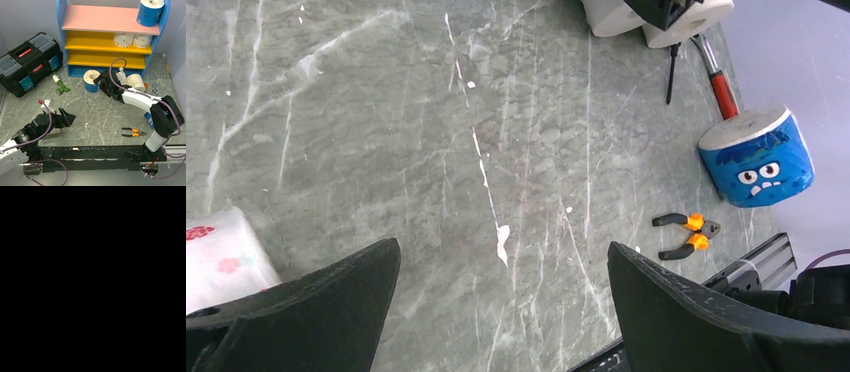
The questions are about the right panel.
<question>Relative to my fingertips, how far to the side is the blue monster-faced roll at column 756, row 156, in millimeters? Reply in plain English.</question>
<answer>Measured sideways from the fingers, the position of the blue monster-faced roll at column 756, row 156 is 304 mm to the right.</answer>
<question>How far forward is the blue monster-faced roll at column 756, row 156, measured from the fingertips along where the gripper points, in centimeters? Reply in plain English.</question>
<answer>Looking down the gripper's axis, the fingertips are behind the blue monster-faced roll at column 756, row 156 by 25.9 cm.</answer>
